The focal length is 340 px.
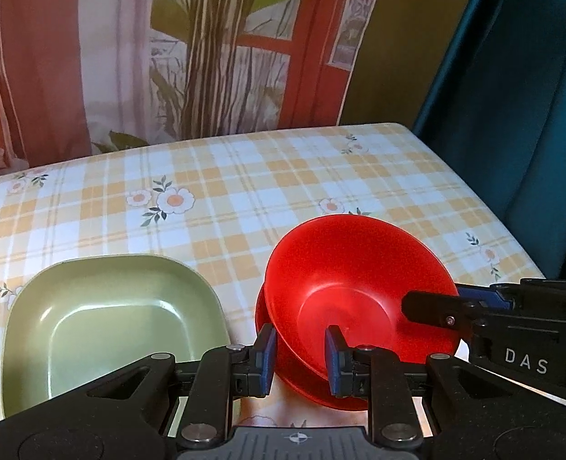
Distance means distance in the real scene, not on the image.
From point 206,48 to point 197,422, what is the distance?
395mm

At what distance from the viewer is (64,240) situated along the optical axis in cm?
25.0

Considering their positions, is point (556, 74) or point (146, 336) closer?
point (146, 336)

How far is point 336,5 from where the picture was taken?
357 millimetres

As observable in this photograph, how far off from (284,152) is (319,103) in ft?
0.409

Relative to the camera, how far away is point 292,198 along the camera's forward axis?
327 mm

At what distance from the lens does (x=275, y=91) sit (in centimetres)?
42.1

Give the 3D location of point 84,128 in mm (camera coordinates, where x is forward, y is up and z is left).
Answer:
(372, 134, 255)

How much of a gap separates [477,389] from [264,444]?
58 mm

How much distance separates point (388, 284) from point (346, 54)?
0.347 m

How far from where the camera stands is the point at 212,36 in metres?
0.346

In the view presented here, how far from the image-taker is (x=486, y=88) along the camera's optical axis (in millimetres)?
407

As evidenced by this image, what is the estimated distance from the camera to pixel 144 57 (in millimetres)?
338

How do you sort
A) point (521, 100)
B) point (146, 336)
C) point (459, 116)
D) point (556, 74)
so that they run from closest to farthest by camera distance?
point (146, 336)
point (556, 74)
point (521, 100)
point (459, 116)

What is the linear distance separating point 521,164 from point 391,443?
1.388 feet

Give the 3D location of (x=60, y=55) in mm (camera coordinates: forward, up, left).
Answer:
(290, 202, 255)

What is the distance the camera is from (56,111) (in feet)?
1.108

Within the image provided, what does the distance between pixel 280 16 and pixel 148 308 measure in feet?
1.139

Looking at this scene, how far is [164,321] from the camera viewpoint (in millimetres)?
199

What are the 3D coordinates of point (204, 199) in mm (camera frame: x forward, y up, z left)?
(310, 29, 73)

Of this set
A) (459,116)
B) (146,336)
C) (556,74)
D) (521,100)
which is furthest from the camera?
(459,116)

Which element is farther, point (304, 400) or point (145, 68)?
point (145, 68)

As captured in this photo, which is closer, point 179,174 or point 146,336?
point 146,336
